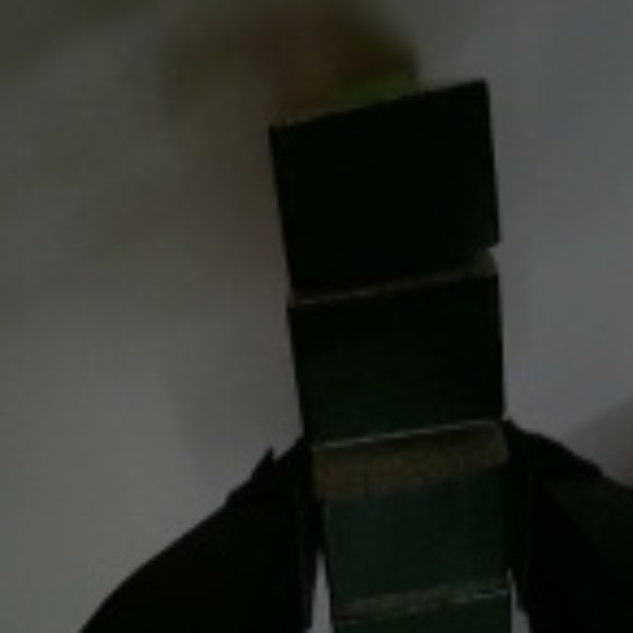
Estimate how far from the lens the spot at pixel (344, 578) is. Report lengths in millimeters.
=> The range from the camera to the spot at pixel (344, 578) is 129 mm.
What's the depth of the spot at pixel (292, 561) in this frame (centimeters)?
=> From the viewpoint of this photo, the spot at pixel (292, 561) is 10.6 cm away.
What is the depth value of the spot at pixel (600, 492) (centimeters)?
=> The spot at pixel (600, 492) lies at roughly 10.3 cm from the camera.
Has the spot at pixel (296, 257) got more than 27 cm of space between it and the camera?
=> No.
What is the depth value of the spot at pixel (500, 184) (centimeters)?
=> The spot at pixel (500, 184) is at a depth of 16.9 cm.
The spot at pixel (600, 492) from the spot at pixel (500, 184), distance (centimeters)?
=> A string stretched from the spot at pixel (600, 492) to the spot at pixel (500, 184) would measure 8.0 cm.
